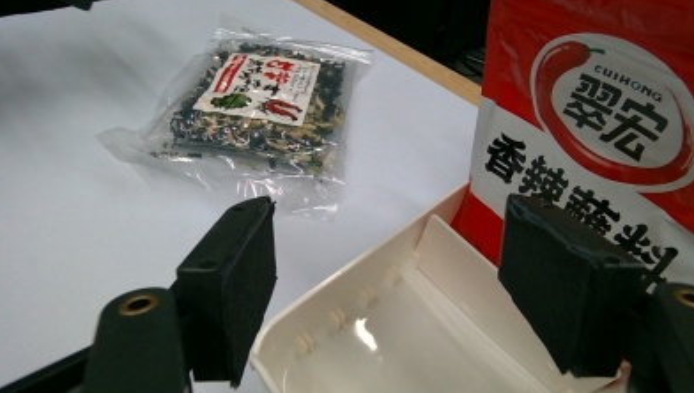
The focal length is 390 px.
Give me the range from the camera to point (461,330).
Its depth is about 25.4 centimeters.
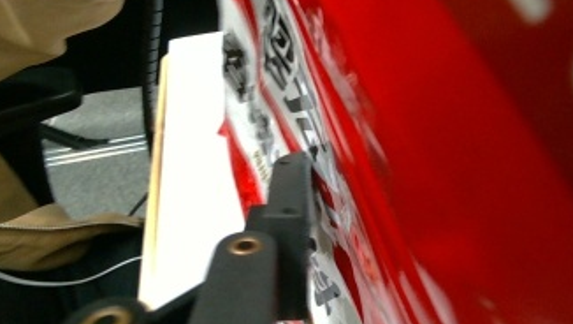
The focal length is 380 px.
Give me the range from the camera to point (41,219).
Its depth is about 34.5 centimeters.
